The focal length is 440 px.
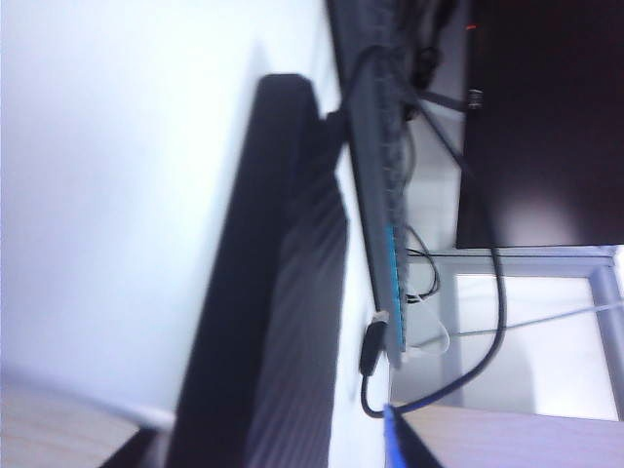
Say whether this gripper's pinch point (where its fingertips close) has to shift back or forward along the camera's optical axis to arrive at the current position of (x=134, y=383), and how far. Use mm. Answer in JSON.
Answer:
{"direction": "back", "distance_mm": 35}

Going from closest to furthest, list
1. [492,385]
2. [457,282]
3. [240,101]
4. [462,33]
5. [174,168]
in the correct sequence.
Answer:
[174,168] → [240,101] → [462,33] → [492,385] → [457,282]

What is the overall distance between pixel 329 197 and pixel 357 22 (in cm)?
9.7

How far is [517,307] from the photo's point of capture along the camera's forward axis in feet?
2.548

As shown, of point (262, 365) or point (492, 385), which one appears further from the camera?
point (492, 385)

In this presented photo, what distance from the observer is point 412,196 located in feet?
2.409

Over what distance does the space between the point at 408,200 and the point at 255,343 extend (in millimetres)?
687

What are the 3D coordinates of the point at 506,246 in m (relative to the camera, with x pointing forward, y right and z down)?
(0.624, 0.262, 0.015)

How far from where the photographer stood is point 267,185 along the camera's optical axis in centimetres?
9.5

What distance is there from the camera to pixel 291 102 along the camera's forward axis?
0.345ft

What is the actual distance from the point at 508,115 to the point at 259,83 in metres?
0.407

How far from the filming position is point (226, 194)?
0.290ft

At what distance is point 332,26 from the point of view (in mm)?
196

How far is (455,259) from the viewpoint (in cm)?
83.1

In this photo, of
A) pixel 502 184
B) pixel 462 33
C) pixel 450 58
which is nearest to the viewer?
pixel 462 33

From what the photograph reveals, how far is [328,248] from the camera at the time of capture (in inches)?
5.32

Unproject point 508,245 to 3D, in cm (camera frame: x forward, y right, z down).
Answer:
(62.1, 26.3, 1.4)

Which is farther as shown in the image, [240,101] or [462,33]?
[462,33]

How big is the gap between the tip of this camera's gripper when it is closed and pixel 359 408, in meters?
0.226

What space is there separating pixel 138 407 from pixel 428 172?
656 millimetres

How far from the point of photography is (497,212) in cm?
56.7

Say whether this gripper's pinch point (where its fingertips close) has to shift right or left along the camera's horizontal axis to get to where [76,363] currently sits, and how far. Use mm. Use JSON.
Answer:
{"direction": "left", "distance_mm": 19}

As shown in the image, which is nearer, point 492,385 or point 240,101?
point 240,101

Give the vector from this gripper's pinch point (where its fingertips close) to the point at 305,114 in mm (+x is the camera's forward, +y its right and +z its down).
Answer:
(13, 6, -67)

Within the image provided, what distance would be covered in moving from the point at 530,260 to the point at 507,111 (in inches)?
17.31

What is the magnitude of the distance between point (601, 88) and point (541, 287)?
1.521ft

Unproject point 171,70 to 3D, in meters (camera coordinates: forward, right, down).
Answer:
(0.068, -0.023, -0.025)
